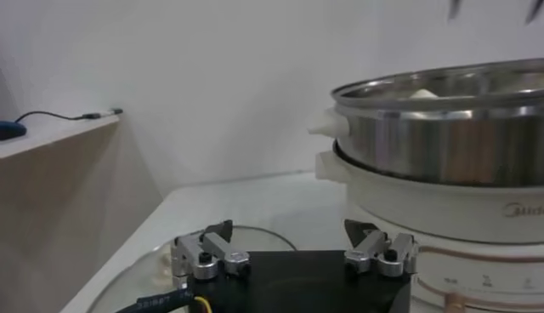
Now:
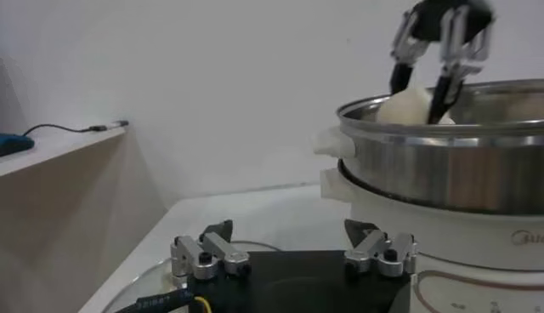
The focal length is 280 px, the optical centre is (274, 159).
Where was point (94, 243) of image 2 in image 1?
[91, 233]
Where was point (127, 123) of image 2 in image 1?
[120, 111]
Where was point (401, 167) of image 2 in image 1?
[396, 143]
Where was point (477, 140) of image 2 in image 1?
[471, 113]
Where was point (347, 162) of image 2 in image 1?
[341, 142]
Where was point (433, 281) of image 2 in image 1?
[428, 257]
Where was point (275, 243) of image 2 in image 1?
[272, 227]
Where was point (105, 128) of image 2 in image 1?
[99, 116]
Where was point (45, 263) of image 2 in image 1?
[42, 253]
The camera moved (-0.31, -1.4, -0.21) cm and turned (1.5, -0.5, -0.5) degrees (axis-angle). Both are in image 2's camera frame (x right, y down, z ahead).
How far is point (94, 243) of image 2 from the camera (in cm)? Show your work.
In image 1: (91, 233)
Lens distortion: small
Without the rotation = (91, 233) rotated by (-1.5, 0.5, 0.5) degrees = (92, 239)
Shift in y = 239 - 243 = -4 px, too small to triangulate
Depth ≈ 79.5 cm
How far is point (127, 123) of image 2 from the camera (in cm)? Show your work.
In image 1: (120, 111)
Lens distortion: small
Without the rotation = (120, 111) rotated by (-1.5, 0.5, 0.5) degrees = (124, 117)
Shift in y = 117 - 123 = -6 px, too small to triangulate
Depth ≈ 68.0 cm
